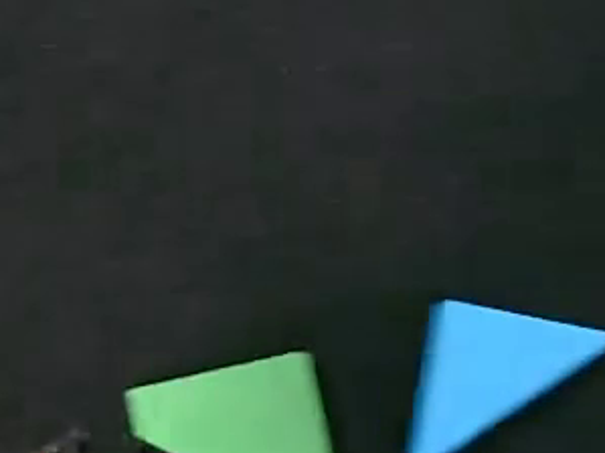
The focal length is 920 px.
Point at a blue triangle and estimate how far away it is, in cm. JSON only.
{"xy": [494, 363], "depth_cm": 17.9}
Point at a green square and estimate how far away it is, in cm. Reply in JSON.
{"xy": [247, 423], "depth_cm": 17.7}
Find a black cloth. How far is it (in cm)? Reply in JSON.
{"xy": [116, 130], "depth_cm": 19.5}
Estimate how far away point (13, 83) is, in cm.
19.6
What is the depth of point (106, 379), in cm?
18.6
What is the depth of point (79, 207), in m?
0.192
